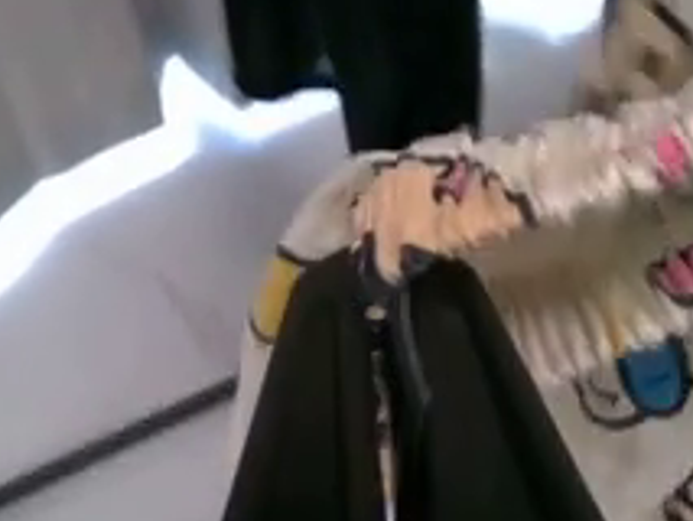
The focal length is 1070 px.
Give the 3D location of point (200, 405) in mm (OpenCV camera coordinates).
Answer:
(-144, 141, 1013)

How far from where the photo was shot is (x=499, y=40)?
1243mm

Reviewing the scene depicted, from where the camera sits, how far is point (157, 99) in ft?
3.54

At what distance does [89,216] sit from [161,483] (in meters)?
0.31

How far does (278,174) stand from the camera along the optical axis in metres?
1.15

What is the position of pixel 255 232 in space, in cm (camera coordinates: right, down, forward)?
(-9.9, -2.8, 111.6)

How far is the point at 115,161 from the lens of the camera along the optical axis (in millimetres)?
1106

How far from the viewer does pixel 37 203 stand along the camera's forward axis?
1.08m

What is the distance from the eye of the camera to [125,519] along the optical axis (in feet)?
3.11

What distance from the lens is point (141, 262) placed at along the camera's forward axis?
109.8cm

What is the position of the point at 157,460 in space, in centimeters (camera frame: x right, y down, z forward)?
(-18.1, 19.0, 98.3)

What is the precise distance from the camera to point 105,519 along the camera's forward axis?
37.31 inches

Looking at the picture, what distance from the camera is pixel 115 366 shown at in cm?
103.5
